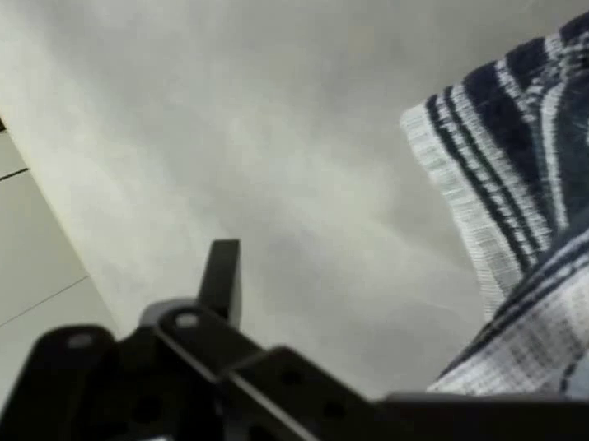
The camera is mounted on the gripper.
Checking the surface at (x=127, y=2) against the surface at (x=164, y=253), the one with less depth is the surface at (x=127, y=2).
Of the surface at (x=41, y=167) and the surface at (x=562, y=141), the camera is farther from the surface at (x=41, y=167).
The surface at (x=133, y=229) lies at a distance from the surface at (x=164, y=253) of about 1.4 inches.
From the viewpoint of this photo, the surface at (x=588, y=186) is 8.2 inches away.
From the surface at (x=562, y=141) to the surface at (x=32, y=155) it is 17.7 inches.
